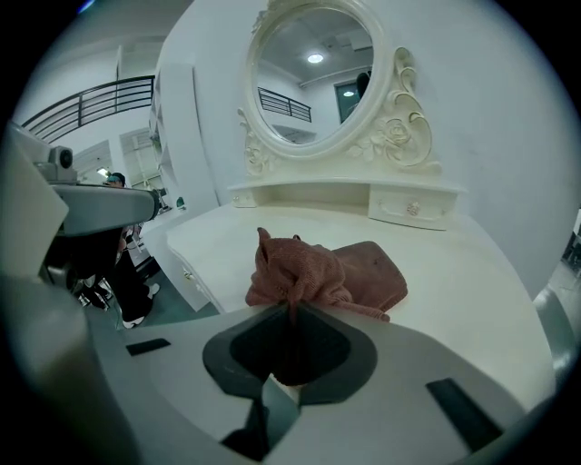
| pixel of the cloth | (x=322, y=272) |
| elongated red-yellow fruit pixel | No elongated red-yellow fruit in view. |
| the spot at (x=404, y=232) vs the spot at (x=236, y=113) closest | The spot at (x=404, y=232). |
